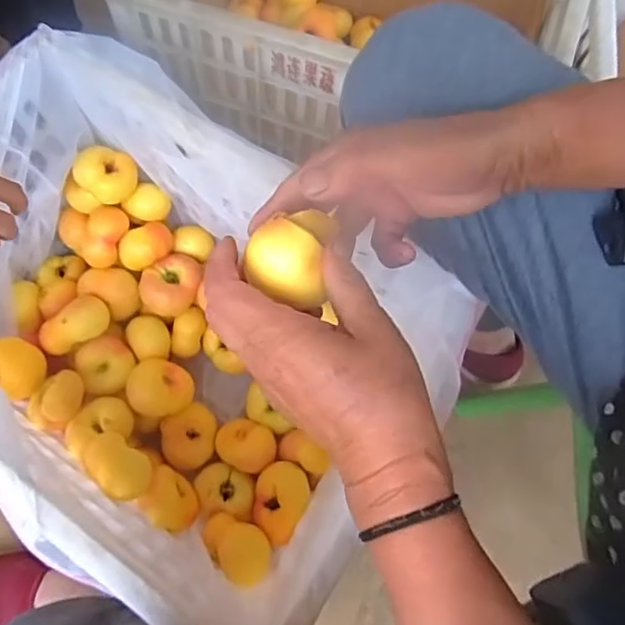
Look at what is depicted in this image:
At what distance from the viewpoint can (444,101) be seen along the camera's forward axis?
34.2 centimetres

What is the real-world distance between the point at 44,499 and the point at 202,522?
252 mm

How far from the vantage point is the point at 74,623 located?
46.9 cm

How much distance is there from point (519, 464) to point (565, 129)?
0.523 meters

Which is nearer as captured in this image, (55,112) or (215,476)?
(55,112)

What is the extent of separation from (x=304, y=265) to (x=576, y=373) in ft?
0.752

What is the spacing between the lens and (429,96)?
341 mm

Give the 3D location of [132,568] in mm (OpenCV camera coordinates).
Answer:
(-127, 175, 406)

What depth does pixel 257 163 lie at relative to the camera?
49.9 cm

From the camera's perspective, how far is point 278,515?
2.081ft

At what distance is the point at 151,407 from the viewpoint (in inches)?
24.92

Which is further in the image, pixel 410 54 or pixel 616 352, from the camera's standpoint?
pixel 616 352

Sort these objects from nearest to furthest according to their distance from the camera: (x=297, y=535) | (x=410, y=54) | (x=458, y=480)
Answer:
1. (x=410, y=54)
2. (x=297, y=535)
3. (x=458, y=480)

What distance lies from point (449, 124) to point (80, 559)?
1.225 feet

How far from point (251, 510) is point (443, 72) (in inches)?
19.31

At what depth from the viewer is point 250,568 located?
597 millimetres

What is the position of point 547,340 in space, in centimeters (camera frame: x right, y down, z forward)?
(16.2, 1.7, 42.0)

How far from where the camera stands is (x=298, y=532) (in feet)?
1.866

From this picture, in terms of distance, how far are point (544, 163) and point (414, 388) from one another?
0.463ft

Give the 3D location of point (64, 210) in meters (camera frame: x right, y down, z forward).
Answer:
(-0.322, -0.133, 0.688)

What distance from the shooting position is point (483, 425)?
75.0cm

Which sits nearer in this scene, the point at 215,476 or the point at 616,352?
the point at 616,352

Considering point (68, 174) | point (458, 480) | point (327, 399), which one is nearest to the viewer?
point (327, 399)
